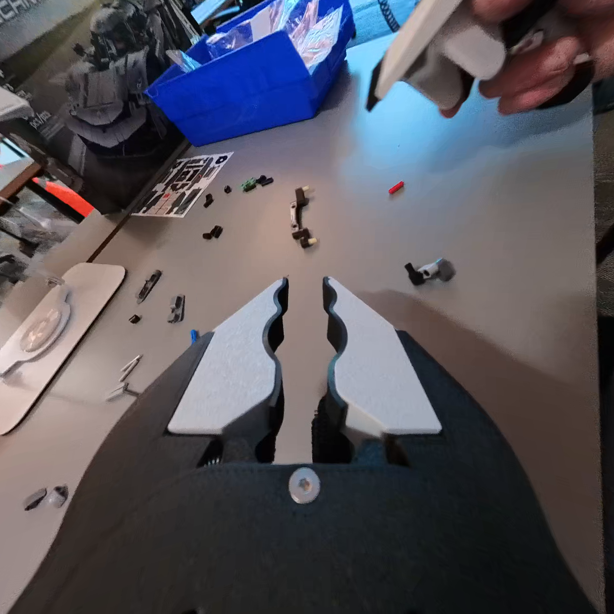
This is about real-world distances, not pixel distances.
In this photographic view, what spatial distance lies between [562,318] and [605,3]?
17.8 cm

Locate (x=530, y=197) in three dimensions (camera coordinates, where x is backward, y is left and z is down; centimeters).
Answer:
(-19.3, -16.8, -8.2)

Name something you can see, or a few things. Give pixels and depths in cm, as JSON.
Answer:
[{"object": "black bracket assembly", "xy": [302, 197], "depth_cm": 28.1}, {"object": "red pin", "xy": [396, 188], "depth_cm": 24.3}, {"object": "grey desk", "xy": [465, 365], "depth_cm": 15.4}, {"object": "grey-and-black connector", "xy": [429, 271], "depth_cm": 17.8}, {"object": "blue bin", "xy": [252, 86], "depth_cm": 36.6}, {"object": "sticker sheet", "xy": [186, 186], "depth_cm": 43.1}]

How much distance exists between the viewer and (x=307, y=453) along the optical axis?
161 mm

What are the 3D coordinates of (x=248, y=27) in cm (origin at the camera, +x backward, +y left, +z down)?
(-45.1, 10.2, -48.9)

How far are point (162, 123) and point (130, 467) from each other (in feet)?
2.147

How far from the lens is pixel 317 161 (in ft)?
1.059

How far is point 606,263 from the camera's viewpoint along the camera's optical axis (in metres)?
0.826

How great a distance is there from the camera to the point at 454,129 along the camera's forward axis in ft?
0.854

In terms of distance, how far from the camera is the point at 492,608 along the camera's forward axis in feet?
0.120

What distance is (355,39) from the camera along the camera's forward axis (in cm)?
244.2

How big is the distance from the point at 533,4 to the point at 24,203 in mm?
6239

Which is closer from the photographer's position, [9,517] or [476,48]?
[476,48]

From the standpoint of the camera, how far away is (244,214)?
1.062ft

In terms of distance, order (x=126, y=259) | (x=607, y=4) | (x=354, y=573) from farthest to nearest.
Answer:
(x=126, y=259) > (x=607, y=4) > (x=354, y=573)

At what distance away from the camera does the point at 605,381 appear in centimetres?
13.7

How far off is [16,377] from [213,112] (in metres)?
0.467

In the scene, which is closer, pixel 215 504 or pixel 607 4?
pixel 215 504
